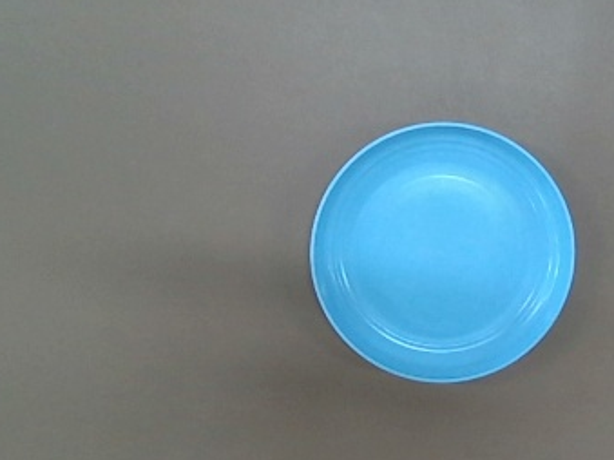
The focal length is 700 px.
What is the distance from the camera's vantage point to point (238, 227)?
1.822ft

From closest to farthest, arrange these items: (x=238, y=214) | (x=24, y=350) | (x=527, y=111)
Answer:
(x=527, y=111) < (x=238, y=214) < (x=24, y=350)

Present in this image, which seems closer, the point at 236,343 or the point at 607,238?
the point at 607,238

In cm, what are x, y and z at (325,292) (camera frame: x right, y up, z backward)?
(1.5, -4.7, -53.0)

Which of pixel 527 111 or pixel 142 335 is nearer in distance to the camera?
pixel 527 111

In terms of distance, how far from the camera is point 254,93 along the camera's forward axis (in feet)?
1.766

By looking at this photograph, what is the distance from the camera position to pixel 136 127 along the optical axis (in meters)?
0.555

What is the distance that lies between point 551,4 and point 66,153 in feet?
1.253

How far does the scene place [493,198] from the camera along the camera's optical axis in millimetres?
518

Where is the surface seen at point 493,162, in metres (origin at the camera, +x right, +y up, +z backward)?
(0.139, 0.051, -0.510)

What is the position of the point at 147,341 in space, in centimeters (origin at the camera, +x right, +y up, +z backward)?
(-12.5, -8.9, -57.9)

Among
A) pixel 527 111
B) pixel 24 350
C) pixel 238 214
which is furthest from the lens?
pixel 24 350

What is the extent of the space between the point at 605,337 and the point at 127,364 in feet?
1.256

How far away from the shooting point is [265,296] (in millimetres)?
561

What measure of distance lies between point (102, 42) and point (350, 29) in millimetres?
185

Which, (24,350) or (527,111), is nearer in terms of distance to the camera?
(527,111)

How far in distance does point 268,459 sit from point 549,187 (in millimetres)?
314

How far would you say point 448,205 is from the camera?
525 mm

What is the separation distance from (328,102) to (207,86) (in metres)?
0.091

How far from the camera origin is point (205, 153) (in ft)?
1.806

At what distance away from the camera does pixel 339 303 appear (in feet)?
1.756

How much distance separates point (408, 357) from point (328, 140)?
0.581 ft

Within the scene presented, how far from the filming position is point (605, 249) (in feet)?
1.702
